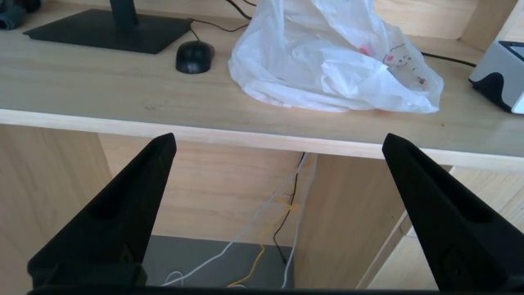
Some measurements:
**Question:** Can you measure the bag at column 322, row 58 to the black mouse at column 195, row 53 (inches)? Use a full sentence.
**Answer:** The bag at column 322, row 58 and the black mouse at column 195, row 53 are 7.9 inches apart.

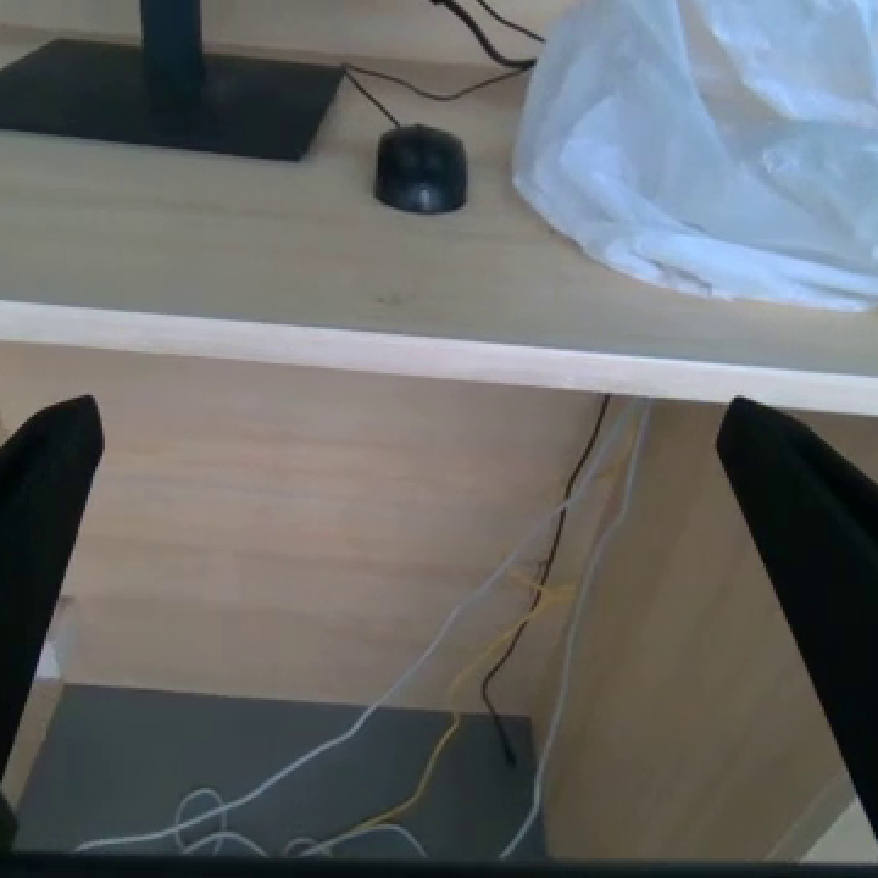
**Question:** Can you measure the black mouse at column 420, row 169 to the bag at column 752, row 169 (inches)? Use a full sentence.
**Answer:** The black mouse at column 420, row 169 and the bag at column 752, row 169 are 6.1 inches apart.

